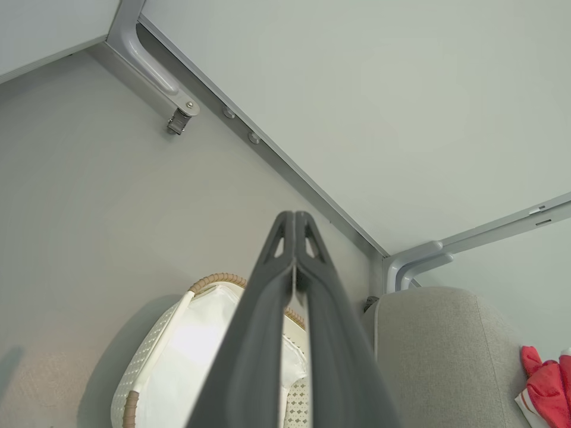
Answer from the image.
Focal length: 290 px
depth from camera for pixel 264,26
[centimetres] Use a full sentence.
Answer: From where the picture was taken, pixel 264,26 is about 55.3 cm away.
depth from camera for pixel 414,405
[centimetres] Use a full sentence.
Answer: From where the picture was taken, pixel 414,405 is about 50.2 cm away.
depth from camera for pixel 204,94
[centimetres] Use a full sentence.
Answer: From where the picture was taken, pixel 204,94 is about 74.1 cm away.
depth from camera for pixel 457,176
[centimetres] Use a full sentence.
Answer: From where the picture was taken, pixel 457,176 is about 68.0 cm away.
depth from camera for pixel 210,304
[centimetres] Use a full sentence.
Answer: From where the picture was taken, pixel 210,304 is about 42.4 cm away.
